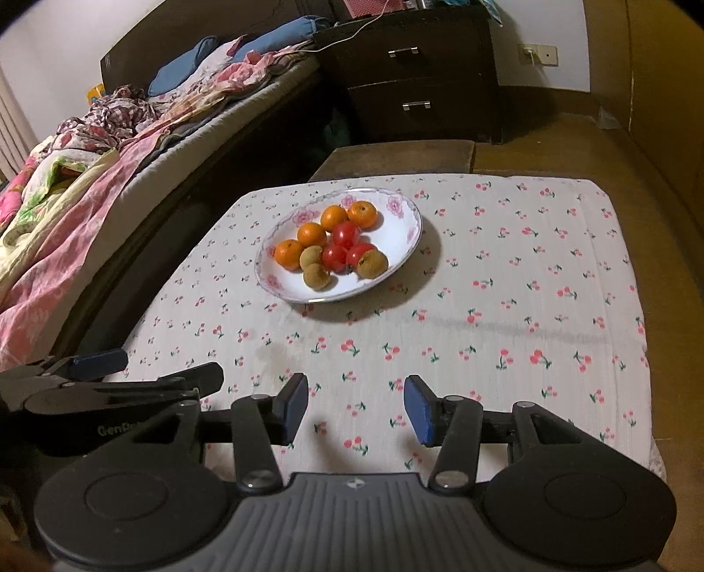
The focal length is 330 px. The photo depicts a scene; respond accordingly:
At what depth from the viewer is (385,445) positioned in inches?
8.89

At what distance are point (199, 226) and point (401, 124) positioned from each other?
0.813 m

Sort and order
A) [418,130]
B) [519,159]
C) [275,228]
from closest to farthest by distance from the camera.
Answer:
[275,228]
[519,159]
[418,130]

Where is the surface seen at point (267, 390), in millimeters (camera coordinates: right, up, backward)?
(-80, -77, -284)

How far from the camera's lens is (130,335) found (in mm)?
392

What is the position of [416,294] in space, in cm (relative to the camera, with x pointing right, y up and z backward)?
(5.8, 1.1, -30.6)

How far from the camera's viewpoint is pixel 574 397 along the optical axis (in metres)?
0.199

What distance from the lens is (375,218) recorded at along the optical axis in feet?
1.211

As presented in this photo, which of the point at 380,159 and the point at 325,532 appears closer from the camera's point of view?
the point at 325,532

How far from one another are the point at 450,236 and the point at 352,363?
176 millimetres

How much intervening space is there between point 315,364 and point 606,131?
139.8cm

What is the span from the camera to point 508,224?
0.328 m

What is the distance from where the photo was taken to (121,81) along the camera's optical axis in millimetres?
967

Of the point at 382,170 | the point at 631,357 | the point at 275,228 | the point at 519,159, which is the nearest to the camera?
the point at 631,357

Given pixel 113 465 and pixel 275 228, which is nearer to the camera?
pixel 113 465

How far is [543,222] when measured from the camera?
31.3 centimetres

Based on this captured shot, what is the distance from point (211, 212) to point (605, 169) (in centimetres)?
112.1

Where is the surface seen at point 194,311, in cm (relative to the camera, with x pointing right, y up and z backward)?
(-20.5, -0.8, -38.3)

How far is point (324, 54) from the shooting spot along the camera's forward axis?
850mm

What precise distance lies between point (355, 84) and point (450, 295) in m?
0.977

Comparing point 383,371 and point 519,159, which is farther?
point 519,159

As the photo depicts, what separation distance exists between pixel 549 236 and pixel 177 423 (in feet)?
1.160

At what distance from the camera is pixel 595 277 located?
25.0cm
